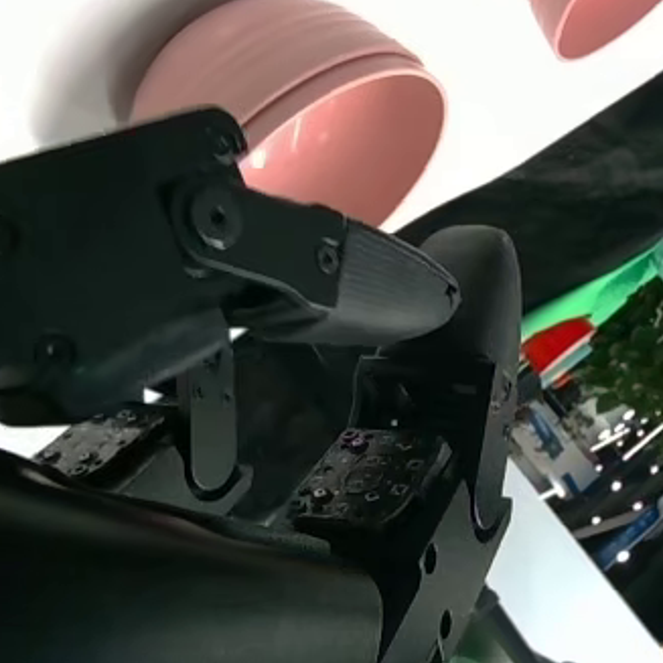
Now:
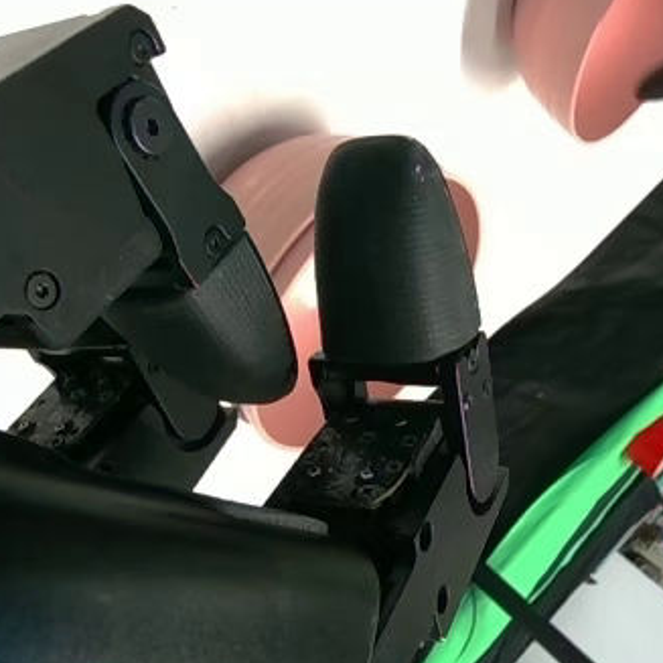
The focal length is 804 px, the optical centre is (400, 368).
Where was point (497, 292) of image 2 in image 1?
[438, 173]
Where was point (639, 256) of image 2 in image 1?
[582, 162]
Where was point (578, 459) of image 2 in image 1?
hidden
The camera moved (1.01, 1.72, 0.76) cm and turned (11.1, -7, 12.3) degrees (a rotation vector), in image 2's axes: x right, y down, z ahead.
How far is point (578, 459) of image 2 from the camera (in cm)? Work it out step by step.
In image 1: hidden, so can't triangulate
Estimated depth ≈ 83.8 cm
